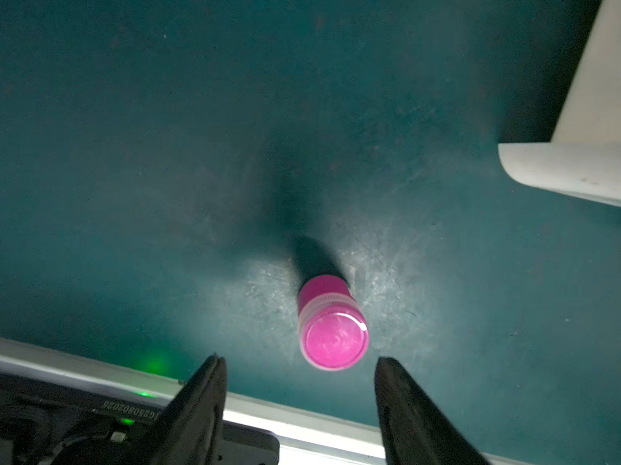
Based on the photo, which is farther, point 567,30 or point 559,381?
point 559,381

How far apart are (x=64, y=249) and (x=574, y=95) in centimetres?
26.6

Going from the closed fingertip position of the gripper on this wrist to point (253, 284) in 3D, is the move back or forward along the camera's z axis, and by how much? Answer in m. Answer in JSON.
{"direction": "forward", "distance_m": 0.054}

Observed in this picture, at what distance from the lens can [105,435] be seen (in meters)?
0.16

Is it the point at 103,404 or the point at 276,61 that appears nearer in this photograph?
the point at 276,61

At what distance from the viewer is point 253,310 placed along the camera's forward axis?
15.5 centimetres

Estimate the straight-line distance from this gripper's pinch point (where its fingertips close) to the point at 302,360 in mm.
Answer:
76

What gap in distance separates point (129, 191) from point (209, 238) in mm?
46

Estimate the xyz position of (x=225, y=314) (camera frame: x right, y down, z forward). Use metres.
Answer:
(-0.051, 0.046, 0.155)

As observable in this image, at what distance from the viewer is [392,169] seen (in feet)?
0.45

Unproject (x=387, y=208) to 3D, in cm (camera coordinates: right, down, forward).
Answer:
(4.2, -1.3, 14.3)

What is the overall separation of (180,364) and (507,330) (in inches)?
8.19

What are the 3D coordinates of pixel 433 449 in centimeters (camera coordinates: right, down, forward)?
(2.7, 4.4, 5.8)

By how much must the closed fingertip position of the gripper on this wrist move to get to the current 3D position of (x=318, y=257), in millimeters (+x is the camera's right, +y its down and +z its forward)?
(7, -35, 52)

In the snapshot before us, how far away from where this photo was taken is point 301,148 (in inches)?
5.18

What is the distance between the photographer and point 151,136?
0.411ft

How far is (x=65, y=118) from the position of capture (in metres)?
0.12

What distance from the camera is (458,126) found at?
13.4cm

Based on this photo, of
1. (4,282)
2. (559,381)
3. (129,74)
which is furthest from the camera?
(559,381)

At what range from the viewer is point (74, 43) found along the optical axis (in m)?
0.11

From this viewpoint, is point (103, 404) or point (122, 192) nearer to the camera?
point (122, 192)

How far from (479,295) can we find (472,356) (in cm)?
4.2

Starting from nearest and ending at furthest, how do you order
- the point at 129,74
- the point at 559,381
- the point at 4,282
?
the point at 129,74 → the point at 4,282 → the point at 559,381

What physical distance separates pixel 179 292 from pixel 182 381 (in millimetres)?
60

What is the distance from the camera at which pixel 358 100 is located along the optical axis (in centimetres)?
12.7

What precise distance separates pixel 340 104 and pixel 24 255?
0.19 m

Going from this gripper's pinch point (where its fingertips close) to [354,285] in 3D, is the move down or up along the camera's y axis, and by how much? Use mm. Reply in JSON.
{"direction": "up", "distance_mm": 19}
